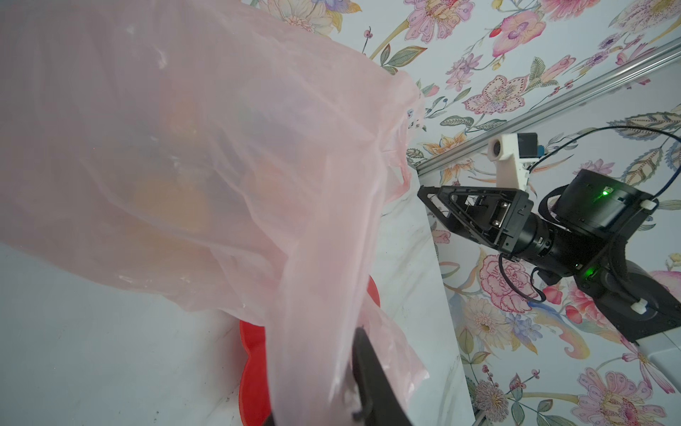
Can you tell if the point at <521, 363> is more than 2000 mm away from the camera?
No
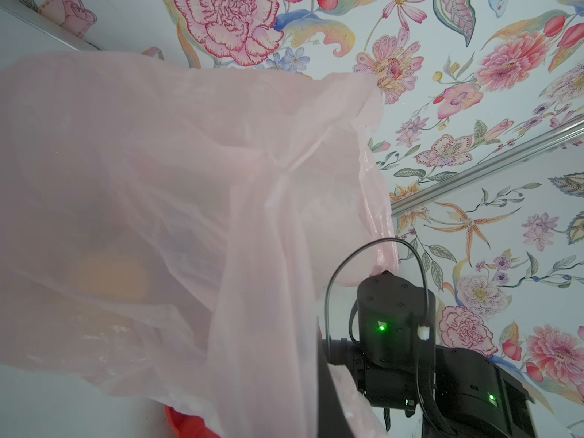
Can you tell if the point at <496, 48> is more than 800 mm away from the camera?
No
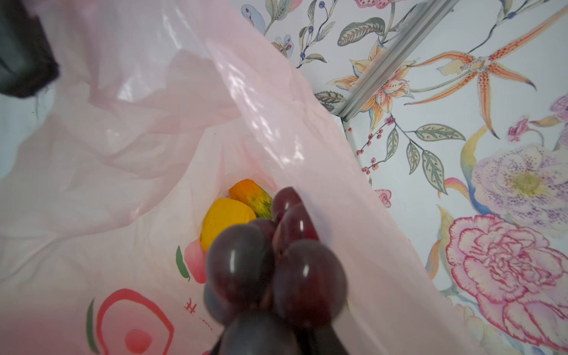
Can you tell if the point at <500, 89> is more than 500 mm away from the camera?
No
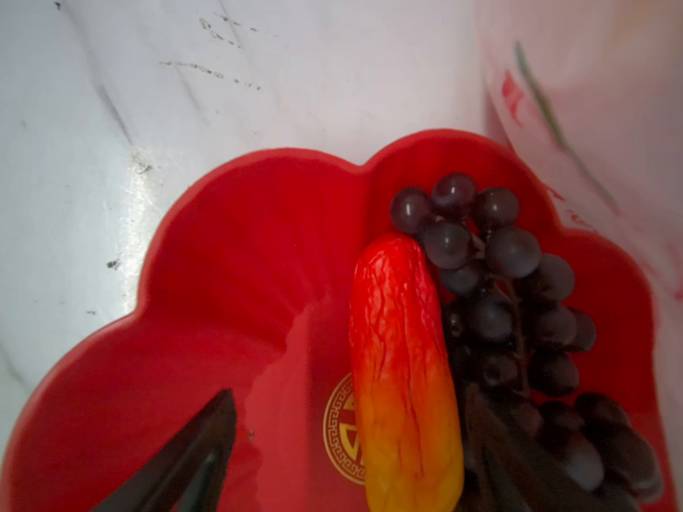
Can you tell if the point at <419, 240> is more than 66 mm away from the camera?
Yes
